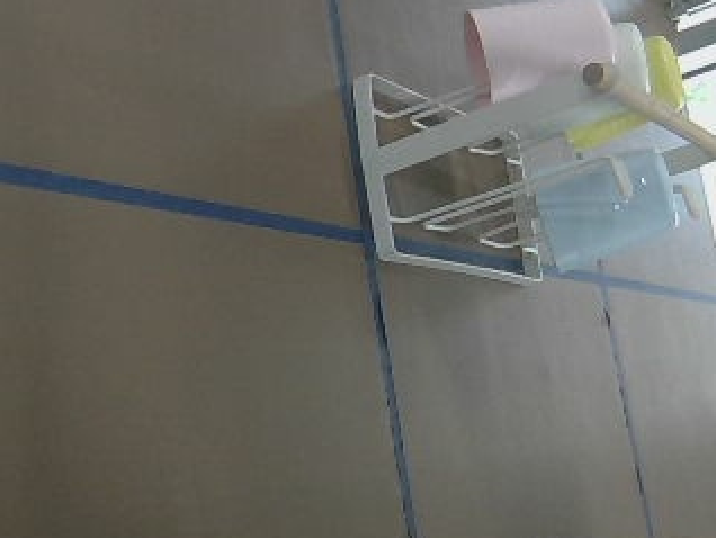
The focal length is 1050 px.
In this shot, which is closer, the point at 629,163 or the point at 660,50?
the point at 629,163

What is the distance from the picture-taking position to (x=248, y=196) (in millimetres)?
625

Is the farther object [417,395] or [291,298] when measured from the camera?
[417,395]

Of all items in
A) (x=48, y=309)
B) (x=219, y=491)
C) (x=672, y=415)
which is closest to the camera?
(x=48, y=309)

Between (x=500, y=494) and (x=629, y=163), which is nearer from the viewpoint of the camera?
(x=629, y=163)

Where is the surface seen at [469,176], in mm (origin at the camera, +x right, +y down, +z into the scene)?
(88, -74, 866)

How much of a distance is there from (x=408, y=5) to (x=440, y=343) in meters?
0.274

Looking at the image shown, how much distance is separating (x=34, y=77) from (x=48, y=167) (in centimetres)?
4.6

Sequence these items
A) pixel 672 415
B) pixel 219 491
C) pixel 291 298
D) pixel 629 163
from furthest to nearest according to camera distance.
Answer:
pixel 672 415, pixel 629 163, pixel 291 298, pixel 219 491

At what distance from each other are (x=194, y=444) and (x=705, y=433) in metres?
0.810

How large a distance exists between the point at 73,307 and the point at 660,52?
1.672 feet

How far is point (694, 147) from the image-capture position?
81.0cm

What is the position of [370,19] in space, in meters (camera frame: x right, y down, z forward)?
(0.008, -0.186, 0.795)

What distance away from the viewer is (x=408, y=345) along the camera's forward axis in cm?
73.2

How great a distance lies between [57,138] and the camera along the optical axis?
1.659 ft

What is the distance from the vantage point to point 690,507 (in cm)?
110.1

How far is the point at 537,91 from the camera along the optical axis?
0.666 meters

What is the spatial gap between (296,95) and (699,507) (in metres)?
0.685

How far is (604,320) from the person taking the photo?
103.3 cm

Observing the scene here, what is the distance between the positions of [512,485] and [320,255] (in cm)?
26.0

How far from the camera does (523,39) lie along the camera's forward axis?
69.1 centimetres

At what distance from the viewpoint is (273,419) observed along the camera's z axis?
595mm

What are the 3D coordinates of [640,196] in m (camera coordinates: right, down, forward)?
(0.184, -0.047, 0.723)
